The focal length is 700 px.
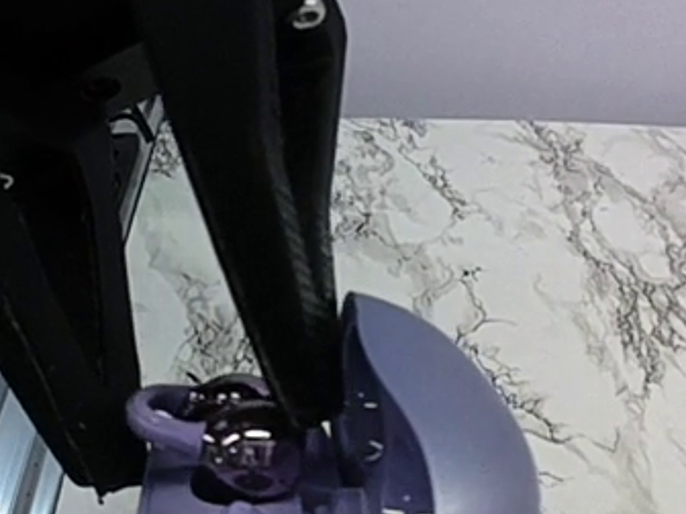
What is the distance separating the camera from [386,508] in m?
0.07

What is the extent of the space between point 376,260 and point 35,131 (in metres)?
0.34

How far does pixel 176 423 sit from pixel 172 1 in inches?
2.09

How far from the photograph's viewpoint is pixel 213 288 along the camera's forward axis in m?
0.41

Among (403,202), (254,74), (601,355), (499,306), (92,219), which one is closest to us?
(254,74)

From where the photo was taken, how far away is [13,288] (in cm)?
8.4

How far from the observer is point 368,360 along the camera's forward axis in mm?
80

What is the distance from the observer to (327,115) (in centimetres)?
11.4

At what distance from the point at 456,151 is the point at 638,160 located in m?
0.17

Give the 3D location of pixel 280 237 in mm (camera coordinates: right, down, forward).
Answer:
(-7, -2, 78)

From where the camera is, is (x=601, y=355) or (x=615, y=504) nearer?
(x=615, y=504)

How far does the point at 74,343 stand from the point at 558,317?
0.35 meters

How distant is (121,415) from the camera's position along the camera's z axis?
0.10m

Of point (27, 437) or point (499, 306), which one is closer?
point (27, 437)

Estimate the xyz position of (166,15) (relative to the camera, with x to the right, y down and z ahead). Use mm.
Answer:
(-19, -27, 73)

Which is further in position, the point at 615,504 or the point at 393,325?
the point at 615,504

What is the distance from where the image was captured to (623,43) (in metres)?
0.70

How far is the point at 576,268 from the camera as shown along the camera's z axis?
0.45 metres

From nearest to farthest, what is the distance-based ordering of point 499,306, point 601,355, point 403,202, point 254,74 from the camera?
point 254,74
point 601,355
point 499,306
point 403,202

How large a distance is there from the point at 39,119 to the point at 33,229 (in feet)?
0.06

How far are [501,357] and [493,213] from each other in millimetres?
161

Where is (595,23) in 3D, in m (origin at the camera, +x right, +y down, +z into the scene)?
(0.272, -0.242, 0.689)

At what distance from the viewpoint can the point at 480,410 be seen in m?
0.07
